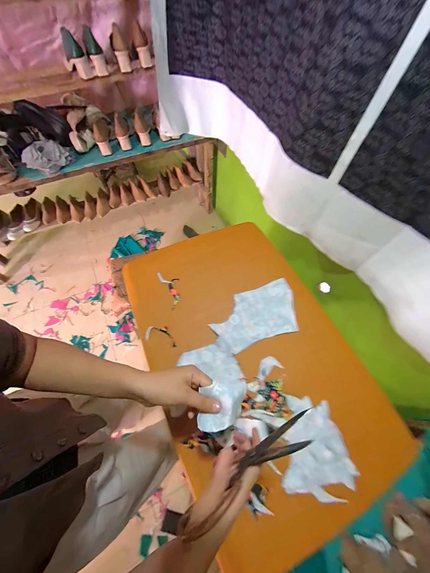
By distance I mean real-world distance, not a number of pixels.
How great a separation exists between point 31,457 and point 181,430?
0.951 ft

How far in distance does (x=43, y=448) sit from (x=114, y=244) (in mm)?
1452

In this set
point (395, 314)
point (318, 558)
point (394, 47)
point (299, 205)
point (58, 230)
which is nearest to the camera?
point (394, 47)

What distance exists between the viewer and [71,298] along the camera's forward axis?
4.262 feet

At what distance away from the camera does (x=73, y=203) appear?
1.346 metres

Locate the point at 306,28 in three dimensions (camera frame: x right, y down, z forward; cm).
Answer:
(22.1, -62.4, 49.3)

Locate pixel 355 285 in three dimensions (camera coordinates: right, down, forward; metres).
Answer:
(0.544, -0.003, 0.788)

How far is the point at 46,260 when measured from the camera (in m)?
1.418

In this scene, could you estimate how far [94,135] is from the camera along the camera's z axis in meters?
0.966

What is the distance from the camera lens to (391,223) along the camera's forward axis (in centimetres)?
55.9

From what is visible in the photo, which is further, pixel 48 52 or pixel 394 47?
pixel 48 52

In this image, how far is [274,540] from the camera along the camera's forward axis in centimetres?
38.4

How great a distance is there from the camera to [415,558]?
0.424 m

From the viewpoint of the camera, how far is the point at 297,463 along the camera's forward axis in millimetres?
425

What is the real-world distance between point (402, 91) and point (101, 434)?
37.08 inches

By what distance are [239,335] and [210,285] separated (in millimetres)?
361

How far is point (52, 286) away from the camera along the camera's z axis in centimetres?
133.0

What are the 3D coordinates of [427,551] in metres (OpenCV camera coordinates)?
(0.444, 0.556, 0.427)

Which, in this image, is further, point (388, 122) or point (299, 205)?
point (299, 205)

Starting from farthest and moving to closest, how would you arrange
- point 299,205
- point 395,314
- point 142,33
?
1. point 142,33
2. point 299,205
3. point 395,314

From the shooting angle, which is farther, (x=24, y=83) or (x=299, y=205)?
(x=24, y=83)

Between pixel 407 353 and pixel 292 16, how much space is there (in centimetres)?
105.6

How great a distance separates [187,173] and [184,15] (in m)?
0.726
